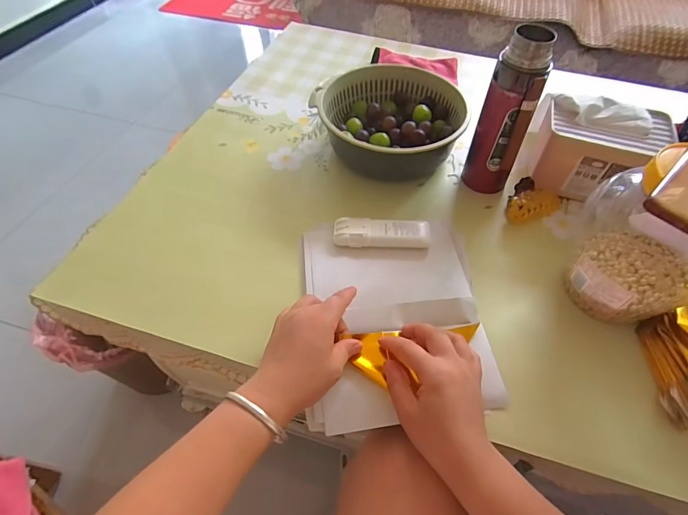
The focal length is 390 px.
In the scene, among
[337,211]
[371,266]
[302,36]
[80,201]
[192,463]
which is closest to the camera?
[192,463]

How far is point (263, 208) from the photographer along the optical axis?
0.557 m

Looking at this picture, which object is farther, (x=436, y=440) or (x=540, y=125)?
(x=540, y=125)

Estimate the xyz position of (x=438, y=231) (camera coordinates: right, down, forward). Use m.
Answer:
(0.129, -0.036, 0.520)

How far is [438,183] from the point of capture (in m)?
0.592

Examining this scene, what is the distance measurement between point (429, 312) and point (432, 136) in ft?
1.062

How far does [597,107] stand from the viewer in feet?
1.729

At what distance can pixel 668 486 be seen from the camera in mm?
355

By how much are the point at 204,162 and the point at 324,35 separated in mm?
484

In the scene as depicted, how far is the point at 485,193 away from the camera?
1.886 ft

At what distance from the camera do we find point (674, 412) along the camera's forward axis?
0.366 metres

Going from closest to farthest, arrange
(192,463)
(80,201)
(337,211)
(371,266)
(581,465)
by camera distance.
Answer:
(192,463) → (581,465) → (371,266) → (337,211) → (80,201)

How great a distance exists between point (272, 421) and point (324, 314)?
103mm

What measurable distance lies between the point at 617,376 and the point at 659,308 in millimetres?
87

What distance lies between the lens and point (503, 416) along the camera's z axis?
393 mm

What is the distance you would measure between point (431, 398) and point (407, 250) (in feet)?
0.693

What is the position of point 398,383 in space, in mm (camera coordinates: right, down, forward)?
(52, 119, 364)

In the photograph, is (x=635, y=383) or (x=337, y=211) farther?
(x=337, y=211)

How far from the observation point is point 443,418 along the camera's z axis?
0.329 meters

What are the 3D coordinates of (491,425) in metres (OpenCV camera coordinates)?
(0.153, 0.175, 0.391)

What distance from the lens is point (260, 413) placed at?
0.318m

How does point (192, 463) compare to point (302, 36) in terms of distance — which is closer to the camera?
point (192, 463)

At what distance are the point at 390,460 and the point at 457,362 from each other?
0.117m
